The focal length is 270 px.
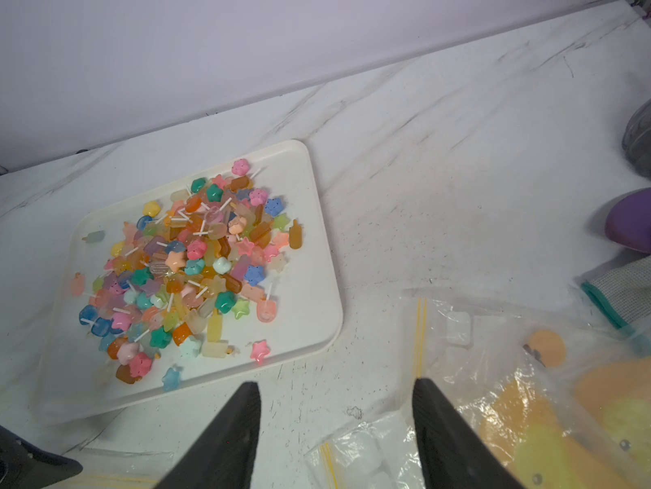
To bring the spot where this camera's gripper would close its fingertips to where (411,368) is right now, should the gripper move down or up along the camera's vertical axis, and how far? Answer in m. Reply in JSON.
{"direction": "down", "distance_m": 0.059}

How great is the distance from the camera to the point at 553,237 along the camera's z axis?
0.269 metres

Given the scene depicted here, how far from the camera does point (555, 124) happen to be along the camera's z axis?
1.025 feet

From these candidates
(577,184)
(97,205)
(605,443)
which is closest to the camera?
(605,443)

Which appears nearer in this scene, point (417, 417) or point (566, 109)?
point (417, 417)

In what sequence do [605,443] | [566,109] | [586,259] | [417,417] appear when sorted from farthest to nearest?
[566,109]
[586,259]
[605,443]
[417,417]

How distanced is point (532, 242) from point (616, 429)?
149 millimetres

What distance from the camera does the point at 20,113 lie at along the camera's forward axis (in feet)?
1.577

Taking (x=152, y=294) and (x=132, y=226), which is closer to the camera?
(x=152, y=294)

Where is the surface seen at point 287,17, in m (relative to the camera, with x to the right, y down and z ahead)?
(-0.054, -0.301, 0.385)

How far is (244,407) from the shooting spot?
8.4cm

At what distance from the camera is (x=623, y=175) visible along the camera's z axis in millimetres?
274

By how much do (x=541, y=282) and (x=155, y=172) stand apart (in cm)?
53.9

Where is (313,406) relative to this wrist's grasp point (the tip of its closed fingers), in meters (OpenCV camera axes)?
(-0.014, 0.096, 0.170)

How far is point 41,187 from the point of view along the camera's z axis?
1.685 feet

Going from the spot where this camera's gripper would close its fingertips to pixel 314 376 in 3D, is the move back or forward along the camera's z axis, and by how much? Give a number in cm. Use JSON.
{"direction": "forward", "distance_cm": 18.0}

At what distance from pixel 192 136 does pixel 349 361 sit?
1.361 ft

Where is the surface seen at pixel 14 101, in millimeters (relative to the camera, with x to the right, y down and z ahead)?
(-516, -220, 463)

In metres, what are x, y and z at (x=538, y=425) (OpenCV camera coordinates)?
(0.168, 0.133, 0.214)

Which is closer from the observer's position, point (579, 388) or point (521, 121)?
point (579, 388)

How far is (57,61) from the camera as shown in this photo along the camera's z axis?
1.362ft

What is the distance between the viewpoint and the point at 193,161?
1.435 ft

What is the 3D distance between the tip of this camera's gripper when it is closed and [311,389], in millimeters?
196

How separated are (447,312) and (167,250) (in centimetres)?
33.2

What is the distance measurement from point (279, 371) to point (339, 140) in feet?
0.931

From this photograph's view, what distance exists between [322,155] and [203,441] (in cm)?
35.0

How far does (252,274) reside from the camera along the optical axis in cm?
31.7
